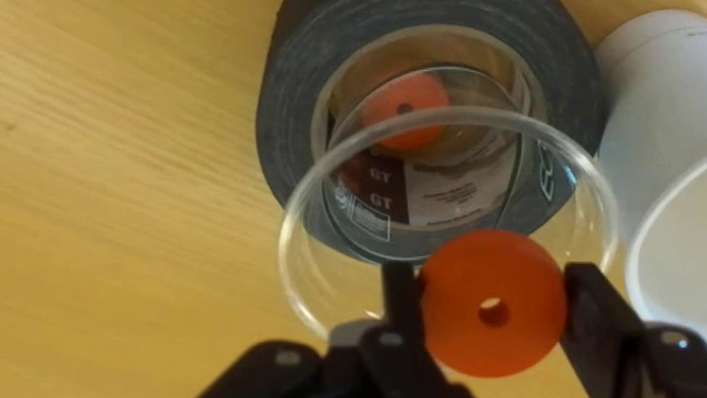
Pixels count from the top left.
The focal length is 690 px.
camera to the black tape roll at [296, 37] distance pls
218 mm
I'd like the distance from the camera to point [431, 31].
218 mm
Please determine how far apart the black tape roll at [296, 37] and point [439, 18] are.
45 mm
